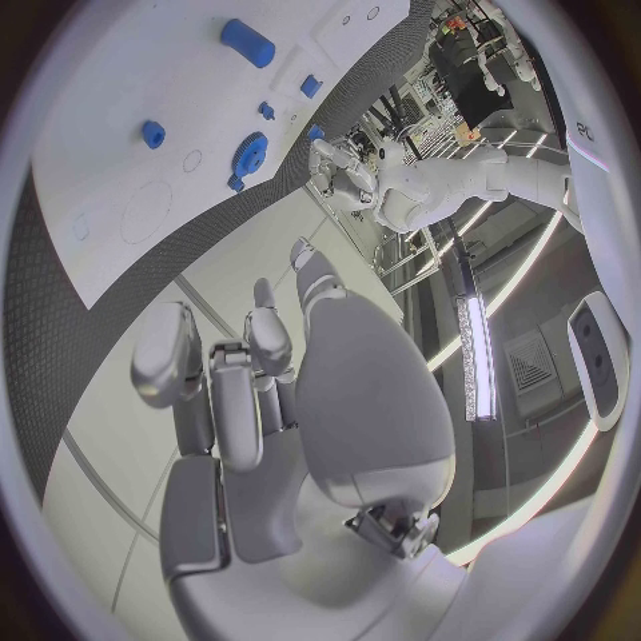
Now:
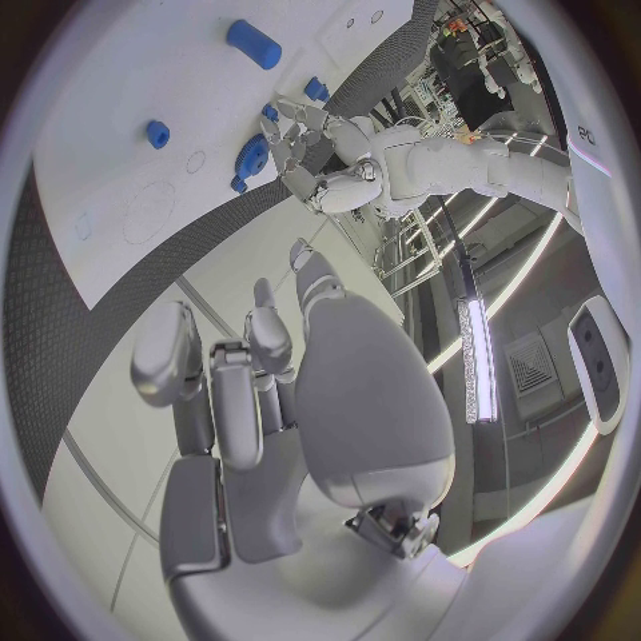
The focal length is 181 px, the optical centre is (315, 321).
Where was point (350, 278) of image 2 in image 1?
[351, 277]
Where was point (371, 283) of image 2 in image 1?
[372, 282]
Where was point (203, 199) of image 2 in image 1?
[200, 198]
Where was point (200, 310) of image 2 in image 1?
[199, 309]
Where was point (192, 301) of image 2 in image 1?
[191, 299]
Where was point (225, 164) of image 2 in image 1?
[221, 163]
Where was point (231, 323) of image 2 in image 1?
[230, 321]
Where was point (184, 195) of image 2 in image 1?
[182, 194]
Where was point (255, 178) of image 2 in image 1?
[252, 176]
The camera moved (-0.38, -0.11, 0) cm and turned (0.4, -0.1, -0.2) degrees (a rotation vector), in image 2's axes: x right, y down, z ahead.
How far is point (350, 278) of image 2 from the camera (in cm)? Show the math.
Same point in image 1: (351, 277)
Lens distortion: too large to triangulate
Depth: about 148.1 cm
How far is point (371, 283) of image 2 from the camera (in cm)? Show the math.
Same point in image 1: (372, 282)
Lens distortion: too large to triangulate
Depth: about 148.9 cm
